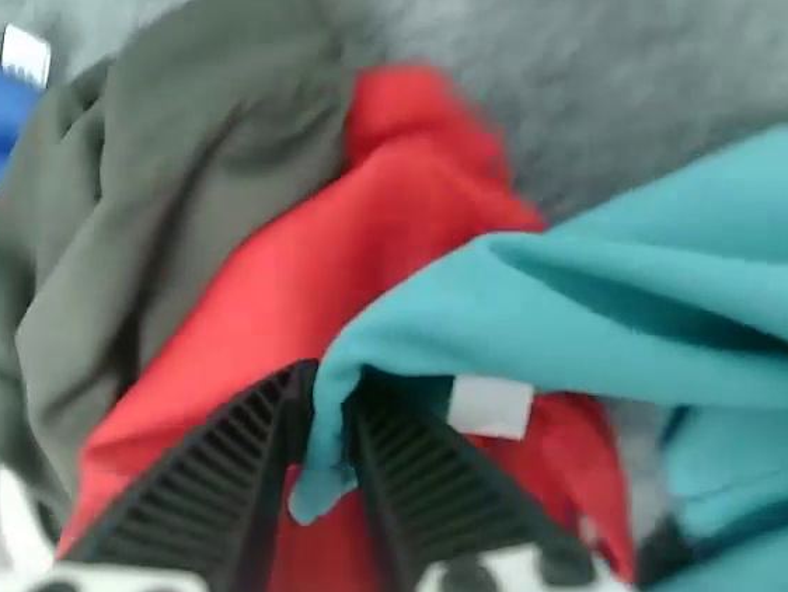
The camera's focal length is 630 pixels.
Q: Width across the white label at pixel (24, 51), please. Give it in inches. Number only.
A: 0.6
